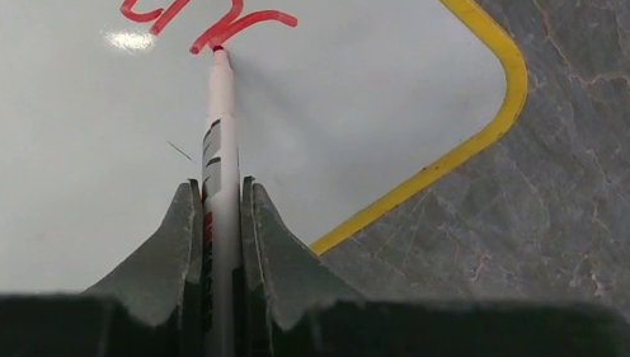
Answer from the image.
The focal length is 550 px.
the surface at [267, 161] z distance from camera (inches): 7.7
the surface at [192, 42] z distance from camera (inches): 6.7
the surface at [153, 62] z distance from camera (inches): 6.9
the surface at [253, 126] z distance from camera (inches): 7.4
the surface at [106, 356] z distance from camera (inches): 1.2
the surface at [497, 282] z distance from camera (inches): 17.0
